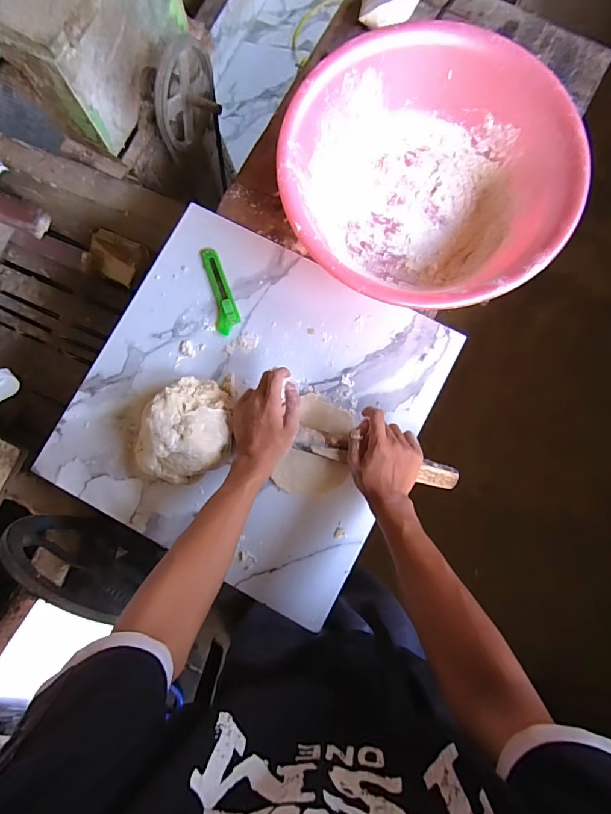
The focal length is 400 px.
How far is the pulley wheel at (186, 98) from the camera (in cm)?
85.5
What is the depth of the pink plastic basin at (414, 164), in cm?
60.1
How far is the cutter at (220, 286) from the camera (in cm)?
63.5
